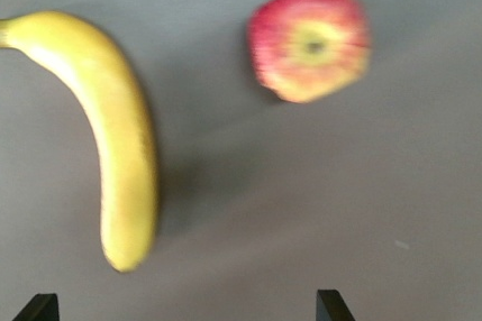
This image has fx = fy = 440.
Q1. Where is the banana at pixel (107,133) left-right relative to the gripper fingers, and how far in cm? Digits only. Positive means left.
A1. 6.1

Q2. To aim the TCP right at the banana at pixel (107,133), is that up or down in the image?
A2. up

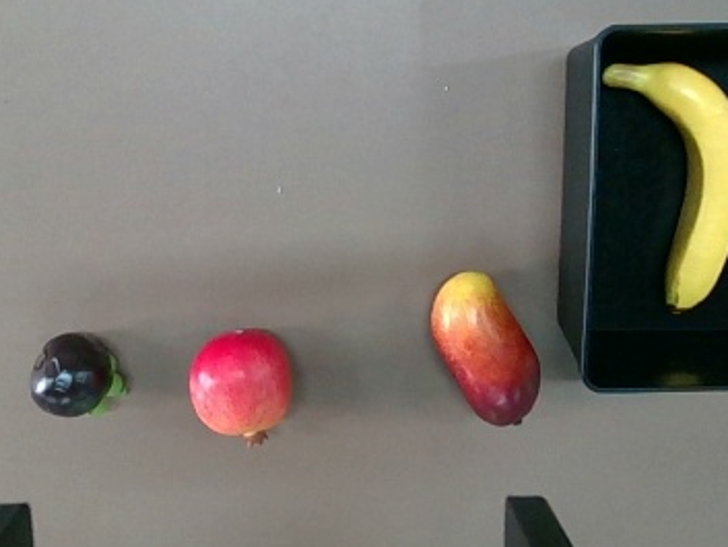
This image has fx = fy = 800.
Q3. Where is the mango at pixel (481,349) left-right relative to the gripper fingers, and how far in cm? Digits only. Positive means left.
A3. -12.5

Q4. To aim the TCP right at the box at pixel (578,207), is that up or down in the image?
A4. up

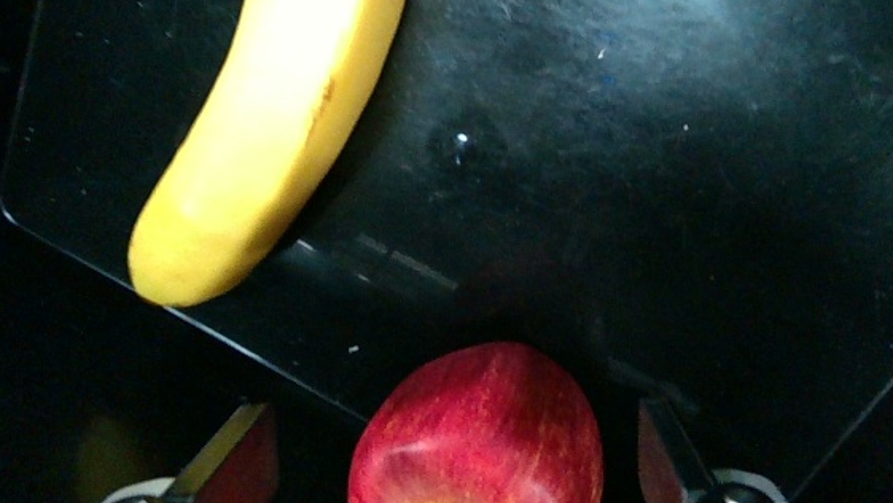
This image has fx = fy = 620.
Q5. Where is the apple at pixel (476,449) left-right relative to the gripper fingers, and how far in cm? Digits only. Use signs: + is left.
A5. -0.5

